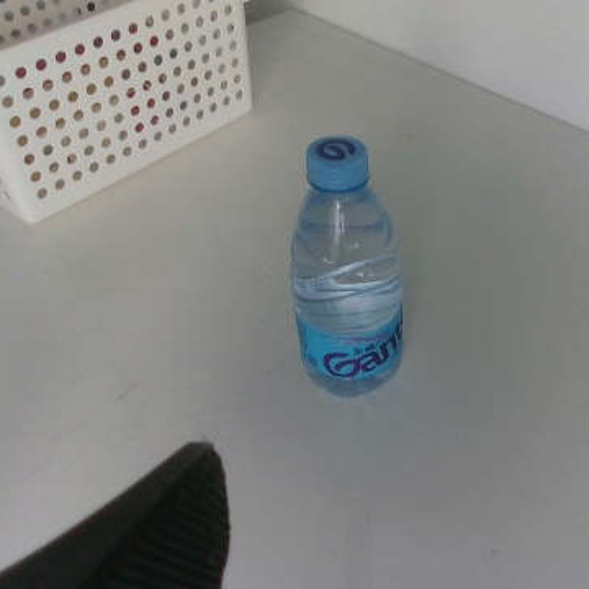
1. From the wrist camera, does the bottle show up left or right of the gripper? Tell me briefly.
Easy: left.
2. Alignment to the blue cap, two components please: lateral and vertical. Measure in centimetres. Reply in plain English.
4.5 cm to the left and 1.2 cm up, then it's aligned.
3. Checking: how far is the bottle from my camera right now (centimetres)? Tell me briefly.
39.9 cm, roughly.
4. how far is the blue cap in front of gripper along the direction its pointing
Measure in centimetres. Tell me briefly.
About 26.9 cm, forward only.
